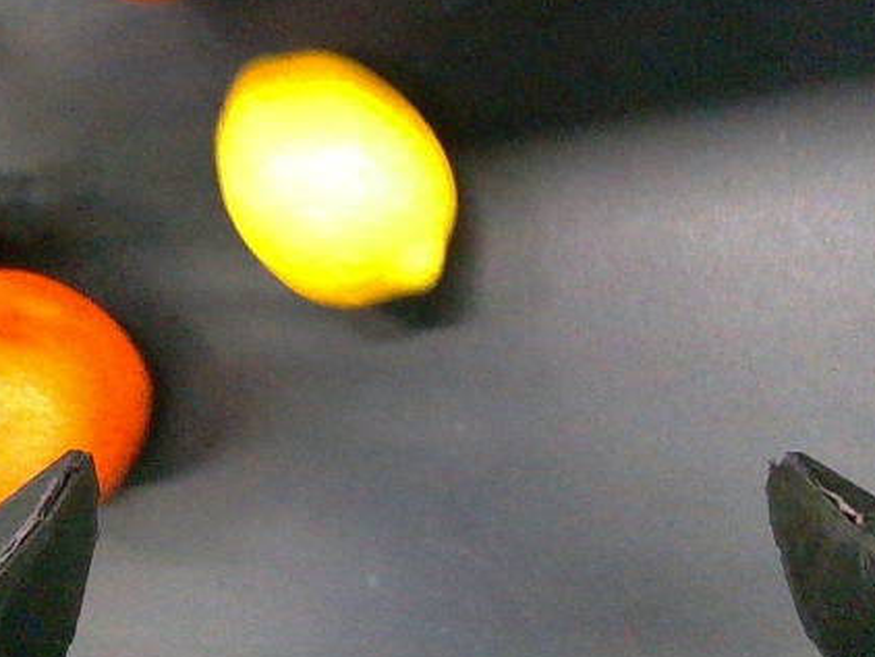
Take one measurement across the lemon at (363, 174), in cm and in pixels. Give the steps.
Physical size ≈ 6.6 cm
Opposite edges: (223, 195), (449, 162)
Apparent size = √((449 - 223)² + (195 - 162)²) = 228 px
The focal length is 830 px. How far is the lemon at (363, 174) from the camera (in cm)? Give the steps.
Distance = focal length · physical size / apparent size = 830 · 6.6 / 228 = 24.0 cm
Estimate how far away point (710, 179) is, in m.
0.239
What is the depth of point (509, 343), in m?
0.254
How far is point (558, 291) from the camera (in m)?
0.250
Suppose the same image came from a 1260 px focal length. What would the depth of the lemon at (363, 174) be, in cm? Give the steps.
Distance = focal length · physical size / apparent size = 1260 · 6.6 / 228 = 36.5 cm
